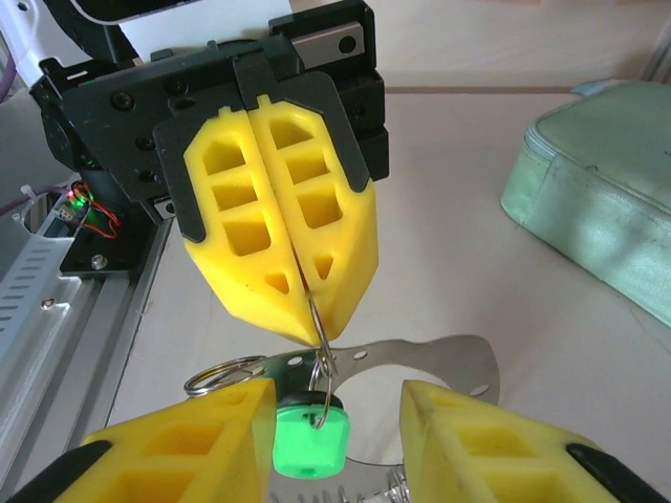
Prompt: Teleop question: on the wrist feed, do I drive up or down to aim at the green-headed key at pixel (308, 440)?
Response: down

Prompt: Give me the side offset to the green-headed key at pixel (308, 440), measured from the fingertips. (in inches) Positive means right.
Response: -0.3

